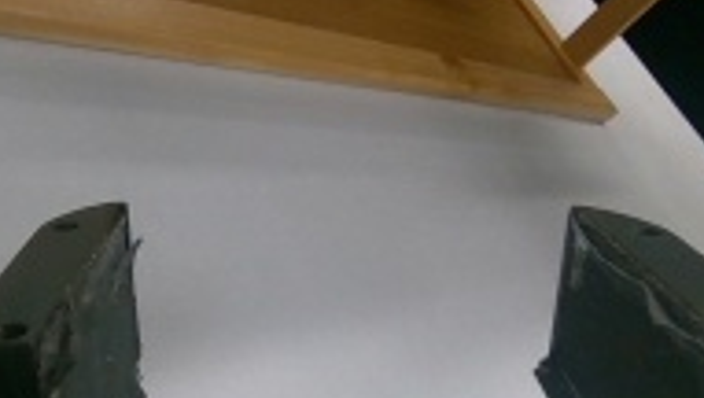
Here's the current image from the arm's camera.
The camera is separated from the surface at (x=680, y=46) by 105.2 centimetres.
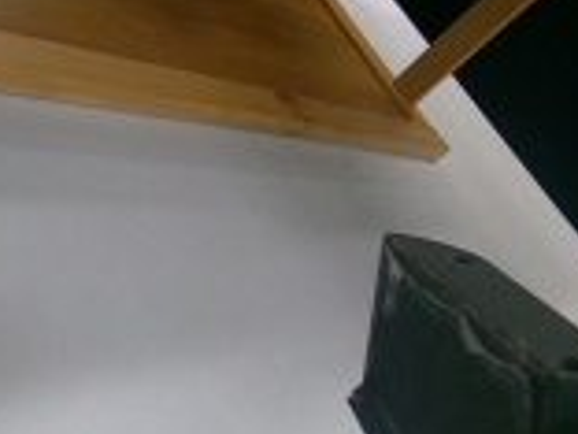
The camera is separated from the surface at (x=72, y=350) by 20.8 centimetres.
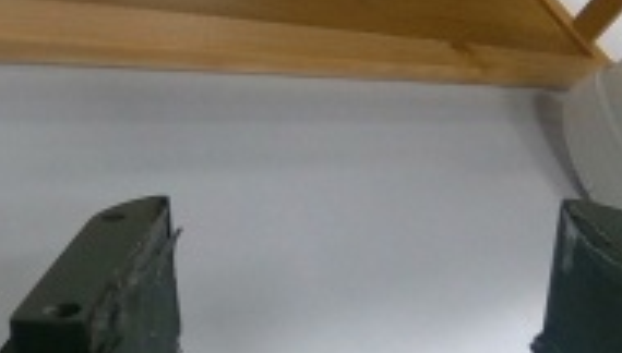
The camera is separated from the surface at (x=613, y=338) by 9.1 centimetres.
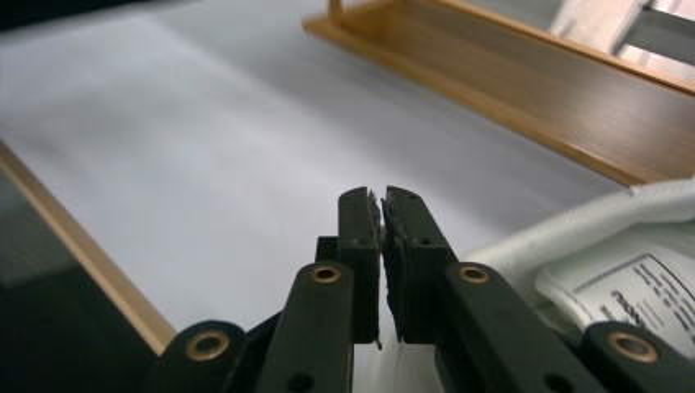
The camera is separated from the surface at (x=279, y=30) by 39.8 centimetres.
